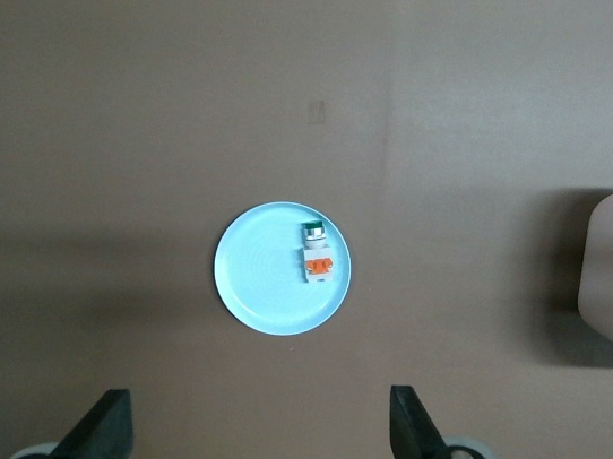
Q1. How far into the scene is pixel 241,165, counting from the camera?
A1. approximately 0.589 m

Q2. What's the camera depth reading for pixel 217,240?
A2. approximately 0.602 m

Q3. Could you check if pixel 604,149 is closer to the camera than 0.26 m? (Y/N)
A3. N

